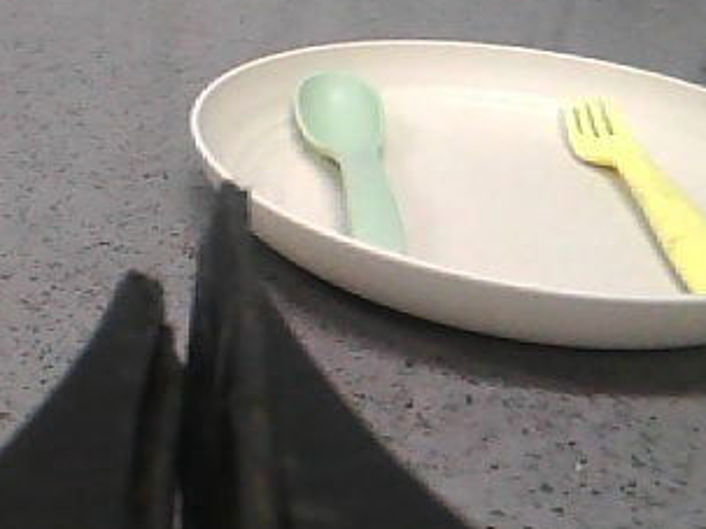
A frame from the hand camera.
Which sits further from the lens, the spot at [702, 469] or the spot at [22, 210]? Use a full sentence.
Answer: Of the spot at [22, 210] and the spot at [702, 469], the more remote from the camera is the spot at [22, 210].
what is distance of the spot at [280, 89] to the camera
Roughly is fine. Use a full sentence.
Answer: The depth of the spot at [280, 89] is 454 millimetres.
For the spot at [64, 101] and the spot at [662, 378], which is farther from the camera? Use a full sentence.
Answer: Out of the spot at [64, 101] and the spot at [662, 378], the one further from the camera is the spot at [64, 101].
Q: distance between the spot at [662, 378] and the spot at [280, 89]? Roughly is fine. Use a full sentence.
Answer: The estimated distance from the spot at [280, 89] to the spot at [662, 378] is 190 millimetres.
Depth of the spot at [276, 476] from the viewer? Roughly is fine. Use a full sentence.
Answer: The range from the camera to the spot at [276, 476] is 81 millimetres.
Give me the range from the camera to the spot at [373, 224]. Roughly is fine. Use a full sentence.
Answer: The range from the camera to the spot at [373, 224] is 364 millimetres.
